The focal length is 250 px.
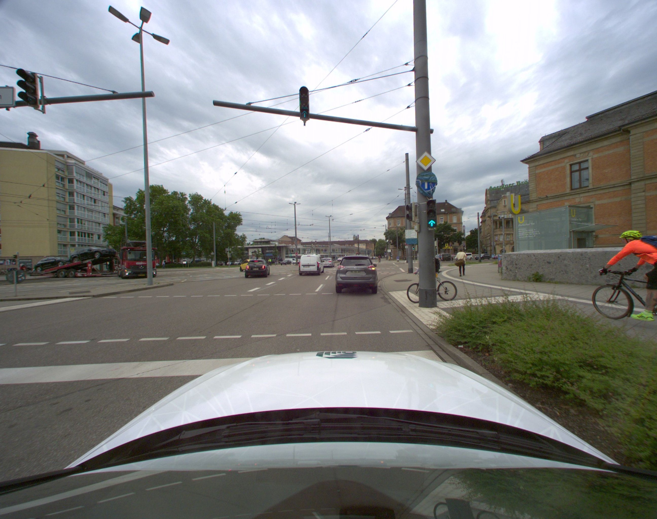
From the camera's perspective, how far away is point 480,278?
1339 centimetres

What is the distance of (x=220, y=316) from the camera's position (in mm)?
6608

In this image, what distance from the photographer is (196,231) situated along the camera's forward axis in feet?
225

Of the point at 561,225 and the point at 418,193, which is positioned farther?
the point at 561,225

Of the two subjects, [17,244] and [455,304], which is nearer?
[455,304]

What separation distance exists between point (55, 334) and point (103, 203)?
76732 millimetres

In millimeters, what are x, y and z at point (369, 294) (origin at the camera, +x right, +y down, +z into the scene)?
(1550, 1536, 10548)

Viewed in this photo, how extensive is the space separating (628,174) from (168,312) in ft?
106

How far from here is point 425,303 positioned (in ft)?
24.1

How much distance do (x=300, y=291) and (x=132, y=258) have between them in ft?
70.2

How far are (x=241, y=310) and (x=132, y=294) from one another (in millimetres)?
7349

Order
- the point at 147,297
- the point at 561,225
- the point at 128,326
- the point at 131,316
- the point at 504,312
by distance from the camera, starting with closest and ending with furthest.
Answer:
the point at 504,312 < the point at 128,326 < the point at 131,316 < the point at 147,297 < the point at 561,225

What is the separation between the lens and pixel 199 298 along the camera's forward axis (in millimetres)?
9904

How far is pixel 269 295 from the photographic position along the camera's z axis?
407 inches

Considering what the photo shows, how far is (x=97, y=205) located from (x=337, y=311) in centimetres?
7661

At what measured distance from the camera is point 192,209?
228ft

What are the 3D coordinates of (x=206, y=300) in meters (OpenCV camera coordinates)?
(-4.83, 1.61, 9.41)

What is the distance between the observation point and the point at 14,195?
147 ft

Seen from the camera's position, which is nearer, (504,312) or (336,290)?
(504,312)

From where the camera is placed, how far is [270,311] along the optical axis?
282 inches

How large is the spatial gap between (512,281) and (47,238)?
71317 millimetres

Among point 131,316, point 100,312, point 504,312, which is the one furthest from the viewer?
point 100,312

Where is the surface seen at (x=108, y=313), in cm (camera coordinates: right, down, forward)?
(-652, 159, 712)
